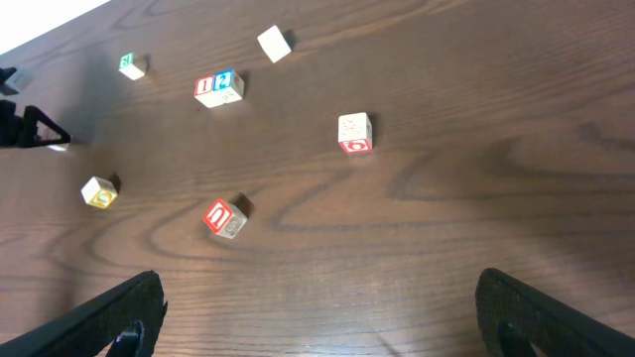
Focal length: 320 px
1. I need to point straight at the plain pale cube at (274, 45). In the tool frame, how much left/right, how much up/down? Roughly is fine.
0.06 m to the left; 0.05 m up.
